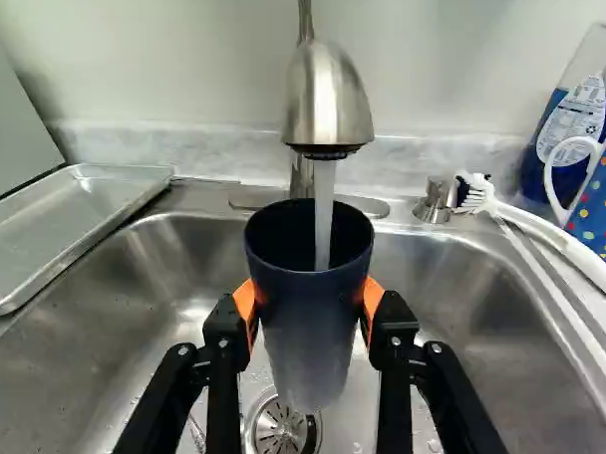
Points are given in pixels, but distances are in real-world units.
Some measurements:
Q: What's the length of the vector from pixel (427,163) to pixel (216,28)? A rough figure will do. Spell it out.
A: Thirty-nine centimetres.
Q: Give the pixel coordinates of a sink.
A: (478,290)
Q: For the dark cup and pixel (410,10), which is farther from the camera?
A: Pixel (410,10).
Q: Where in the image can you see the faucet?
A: (328,101)
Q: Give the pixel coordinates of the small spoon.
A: No small spoon in view.
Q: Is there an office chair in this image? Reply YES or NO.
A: NO.
